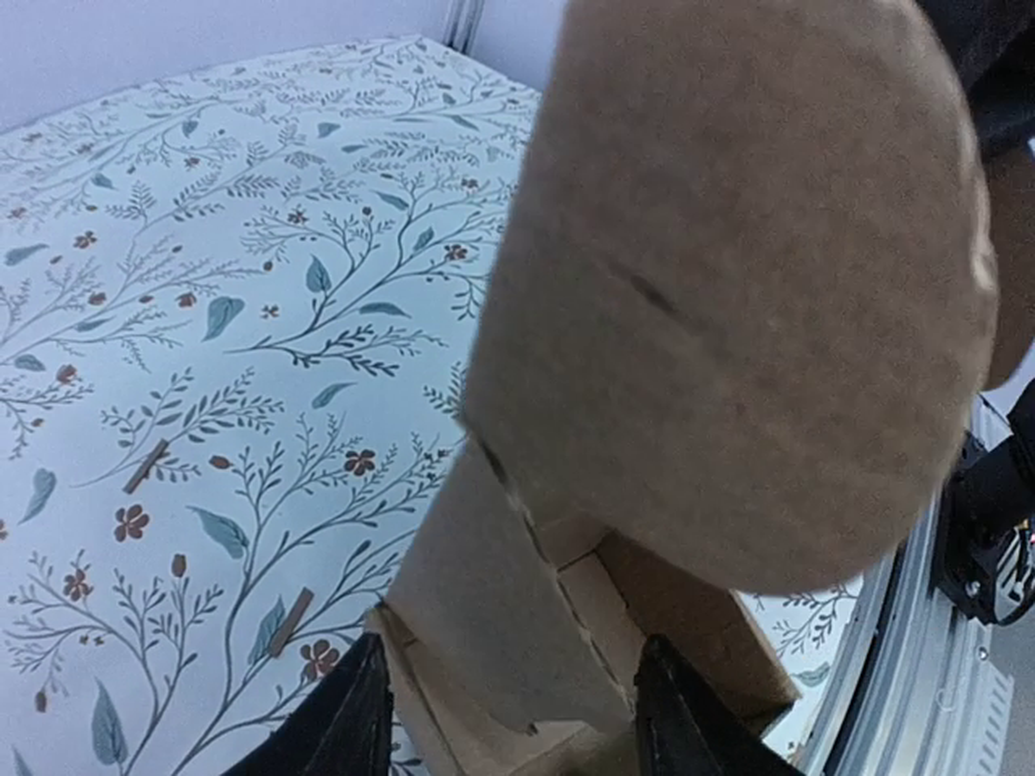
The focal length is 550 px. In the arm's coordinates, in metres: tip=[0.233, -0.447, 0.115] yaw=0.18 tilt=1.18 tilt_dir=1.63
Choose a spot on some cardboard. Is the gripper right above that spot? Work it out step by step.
Cardboard: pixel (828, 227)
Spot straight below the gripper: (429, 719)
Error right in the picture ≈ 0.007 m
Error up in the picture ≈ 0.019 m
Picture right, in the arm's axes = (cos(yaw), sin(yaw)) = (cos(0.18), sin(0.18)) = (0.984, 0.179)
Picture up, in the arm's axes = (-sin(yaw), cos(yaw)) = (-0.179, 0.984)
Move = error right × picture right + error up × picture up = 0.007 × (0.984, 0.179) + 0.019 × (-0.179, 0.984) = (0.003, 0.020) m
New position = tip + move = (0.233, -0.447) + (0.003, 0.020) = (0.236, -0.427) m
Length of the move = √(0.003² + 0.020²) = 0.02022 m
Lined up (within 0.02 m)? 0.02022 ≥ 0.02, so no
